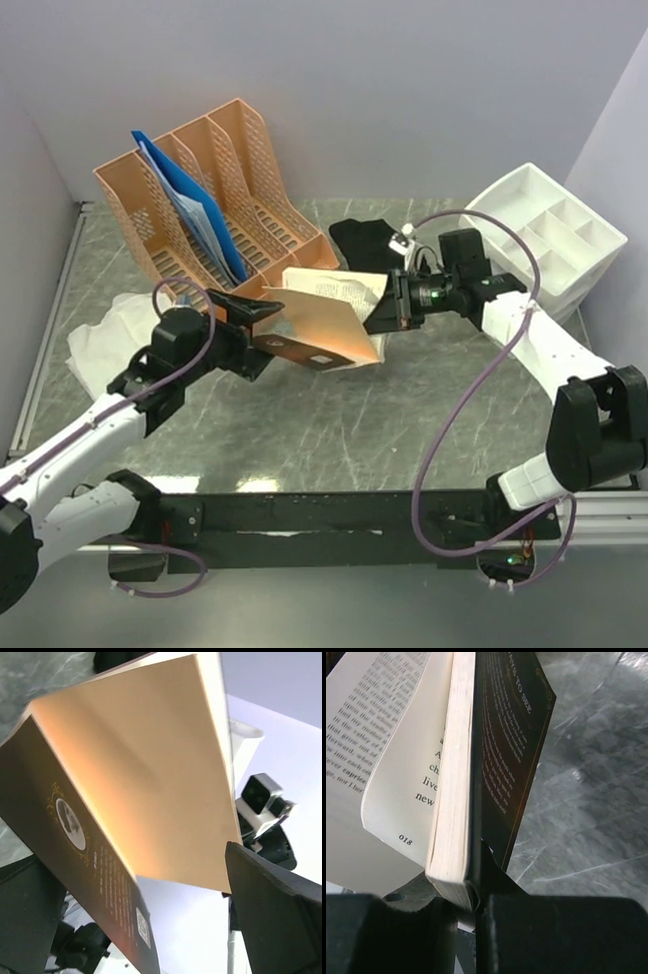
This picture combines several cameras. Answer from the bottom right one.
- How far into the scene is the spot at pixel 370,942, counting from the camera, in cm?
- Looks like 3.1 cm.
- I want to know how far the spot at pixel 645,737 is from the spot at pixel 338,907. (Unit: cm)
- I'd say 27.6 cm.
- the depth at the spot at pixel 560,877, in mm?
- Around 313 mm.
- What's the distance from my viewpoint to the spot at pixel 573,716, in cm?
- Roughly 29.3 cm from the viewpoint.
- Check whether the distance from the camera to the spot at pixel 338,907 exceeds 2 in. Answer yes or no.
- No.
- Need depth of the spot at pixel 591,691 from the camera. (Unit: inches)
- About 11.0 in.
